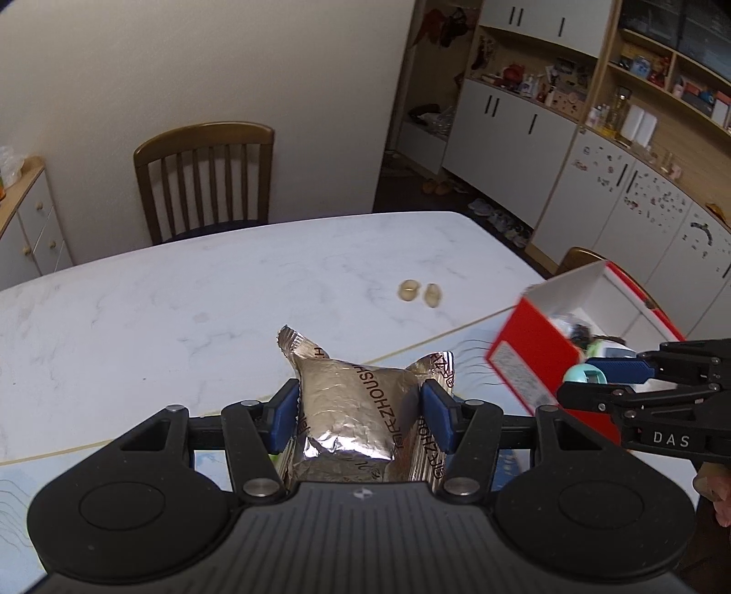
depth of the silver foil packet at pixel 354,402
Use mm. Answer in JSON.
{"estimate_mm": 126}
Q: distance between point 608,147 and the silver foil packet at pixel 354,402? Use mm. Answer in JSON.
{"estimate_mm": 2127}
From the camera's point of view, is point 406,280 more than 740 mm away? Answer in JSON.
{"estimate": false}
Is point 360,153 more distant from the camera than 2800 mm? Answer in JSON.
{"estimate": false}
Which one is deeper in the image, point 515,199 or point 263,245? Answer in JSON.
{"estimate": "point 515,199"}
Checking: how far is point 608,147 from my camera right now? Use mm. Answer in JSON.
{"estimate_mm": 1421}
which of point 521,103 and point 281,314 does the camera see from farther away
Answer in JSON.
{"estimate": "point 521,103"}
